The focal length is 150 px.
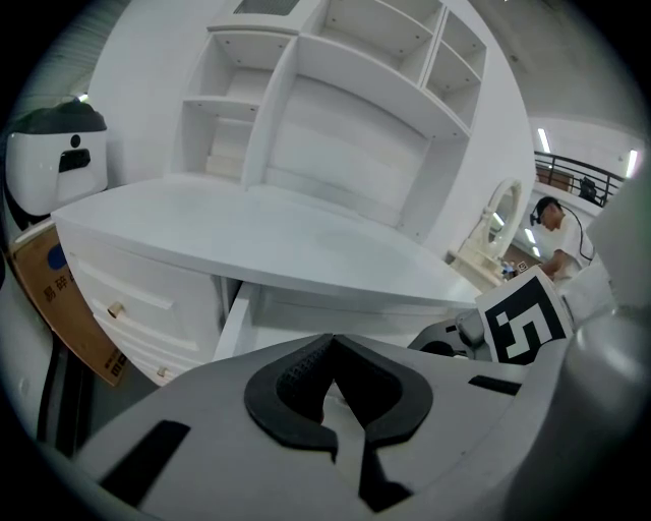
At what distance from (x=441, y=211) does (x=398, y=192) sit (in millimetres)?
248

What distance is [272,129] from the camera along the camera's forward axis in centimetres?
41.8

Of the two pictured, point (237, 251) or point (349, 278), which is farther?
point (349, 278)

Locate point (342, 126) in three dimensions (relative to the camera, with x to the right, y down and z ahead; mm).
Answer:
(57, -547, 512)

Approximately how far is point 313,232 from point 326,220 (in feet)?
0.398

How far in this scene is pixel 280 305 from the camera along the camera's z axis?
0.265 metres

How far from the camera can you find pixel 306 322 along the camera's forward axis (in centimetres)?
25.4

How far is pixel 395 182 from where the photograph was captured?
0.664 meters

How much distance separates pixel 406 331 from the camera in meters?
0.305

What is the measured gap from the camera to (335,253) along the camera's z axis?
0.686 feet

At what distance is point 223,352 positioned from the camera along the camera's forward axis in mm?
101

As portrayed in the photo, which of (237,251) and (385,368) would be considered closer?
(385,368)

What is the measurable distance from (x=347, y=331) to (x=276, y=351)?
0.207 metres

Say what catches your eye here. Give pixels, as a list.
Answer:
- person (553, 225)

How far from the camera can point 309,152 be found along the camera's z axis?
547mm

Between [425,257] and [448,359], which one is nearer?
[448,359]

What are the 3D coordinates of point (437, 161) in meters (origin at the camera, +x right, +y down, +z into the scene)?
(0.488, -0.440, 0.528)

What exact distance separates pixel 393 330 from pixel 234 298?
0.303 m
